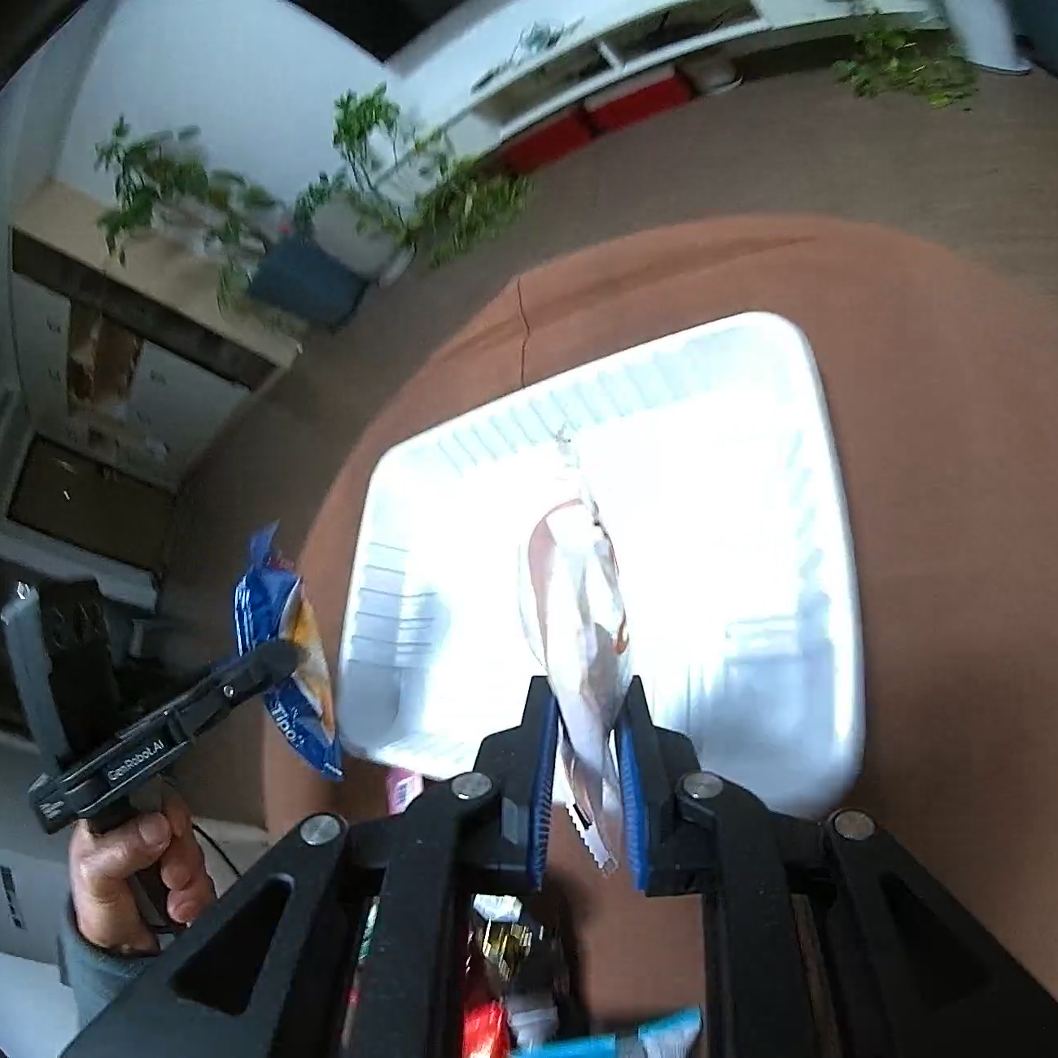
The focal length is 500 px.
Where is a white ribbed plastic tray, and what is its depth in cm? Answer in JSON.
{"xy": [701, 435], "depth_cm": 23.9}
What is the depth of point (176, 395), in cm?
249.1
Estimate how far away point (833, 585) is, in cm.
16.3
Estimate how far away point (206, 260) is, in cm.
170.3
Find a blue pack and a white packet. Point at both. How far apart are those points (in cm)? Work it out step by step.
Blue pack: pixel (271, 608), depth ~ 24.3 cm
White packet: pixel (574, 615), depth ~ 10.1 cm
Offset across the image ~ 17.5 cm
Depth offset = 24.3 - 10.1 = 14.2 cm
Distance = sqrt(offset across the image**2 + depth offset**2) = sqrt(17.5**2 + 14.2**2) = 22.5 cm
